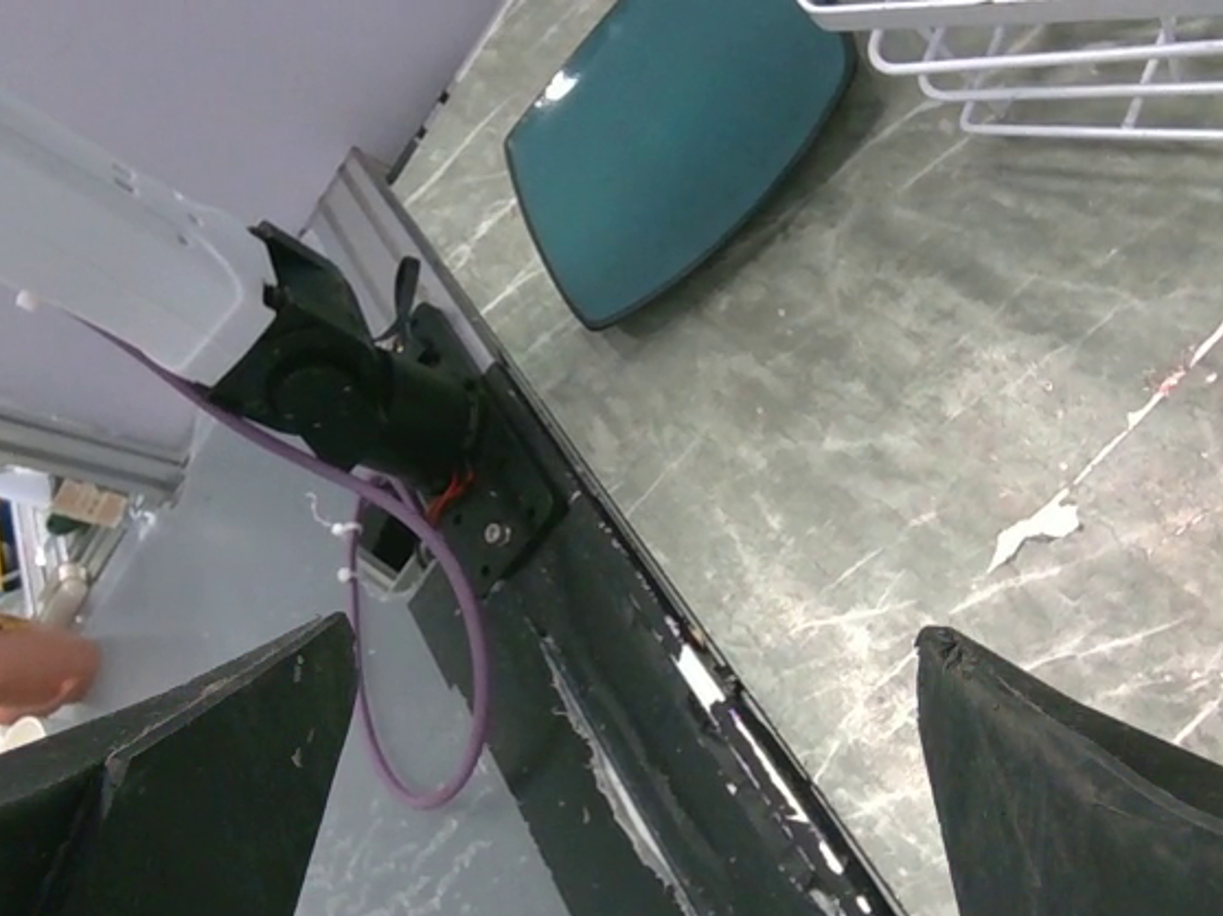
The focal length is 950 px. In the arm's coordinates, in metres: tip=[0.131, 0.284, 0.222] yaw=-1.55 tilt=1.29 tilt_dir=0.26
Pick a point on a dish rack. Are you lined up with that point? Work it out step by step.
Dish rack: at (1000, 55)
Spot straight below the gripper: (1069, 745)
Offset right in the picture ≈ 0.012 m (measured in the arm's xy plane; from this camera angle, the point appears left of the landing spot)
Offset up in the picture ≈ 0.266 m
Picture right, in the arm's axes = (cos(yaw), sin(yaw)) = (cos(-1.55), sin(-1.55)) = (0.021, -1.000)
Picture up, in the arm's axes = (-sin(yaw), cos(yaw)) = (1.000, 0.021)
Move = offset right · picture right + offset up · picture up = 0.012 · (0.021, -1.000) + 0.266 · (1.000, 0.021) = (0.266, -0.006) m
New position = tip + move = (0.131, 0.284) + (0.266, -0.006) = (0.397, 0.278) m
Length of the move = √(0.266² + (-0.006)²) = 0.266 m
Lined up (within 0.02 m)? 0.266 ≥ 0.02, so no
